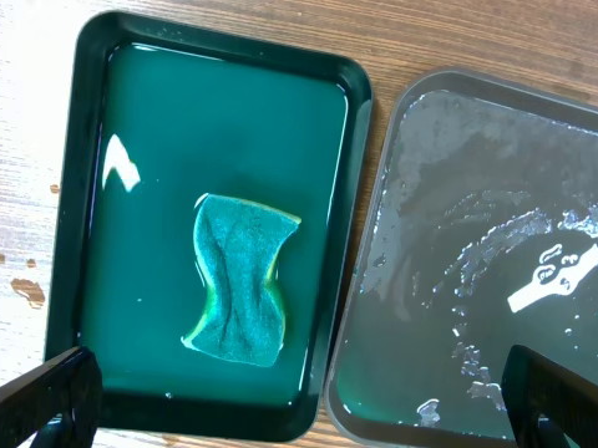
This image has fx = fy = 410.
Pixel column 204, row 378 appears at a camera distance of 31.0 cm.
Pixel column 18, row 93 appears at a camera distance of 27.8 cm.
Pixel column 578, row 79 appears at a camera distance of 31.9 cm.
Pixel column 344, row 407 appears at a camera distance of 32.8 cm.
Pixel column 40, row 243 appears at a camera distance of 29.0 cm.
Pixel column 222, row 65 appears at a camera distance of 28.4 cm.
